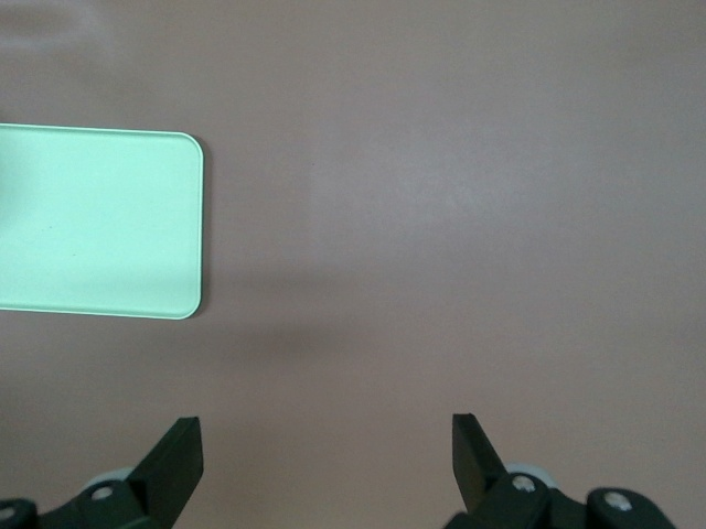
the depth at the point at (x=293, y=387) (millimeters)?

The camera is 630 mm from the point at (x=293, y=387).

is the point at (x=382, y=233) closer than 340 mm to the camera
Answer yes or no.

No.

Estimate depth: the point at (x=53, y=418). [millimeters]

I'd estimate 643 mm.

Give me the range from the camera to the point at (x=471, y=234). [millimeters]

The camera is 603 mm from the point at (x=471, y=234).

